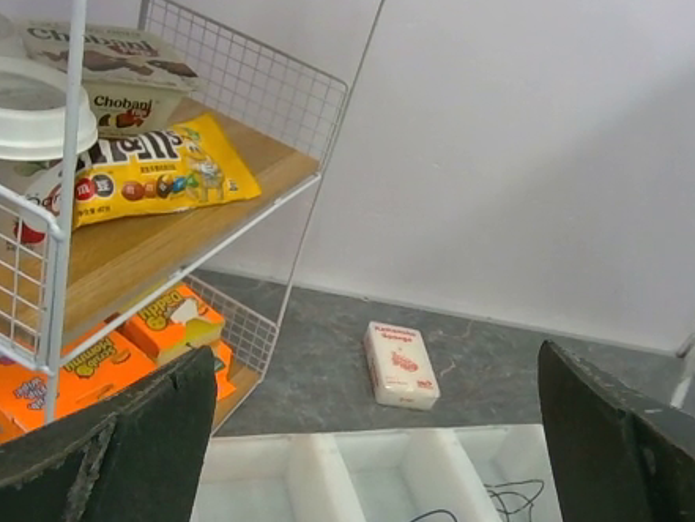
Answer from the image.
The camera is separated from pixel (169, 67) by 0.456 meters.
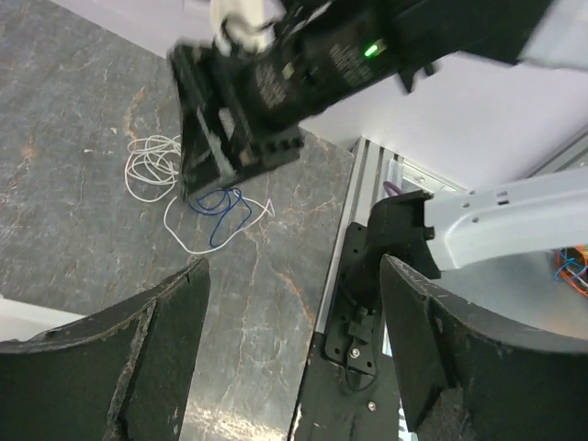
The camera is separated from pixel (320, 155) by 0.579 meters.
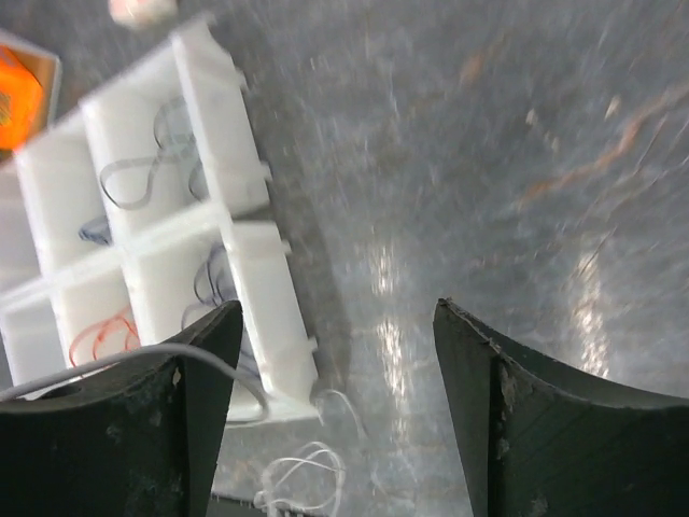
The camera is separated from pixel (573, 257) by 0.283 meters.
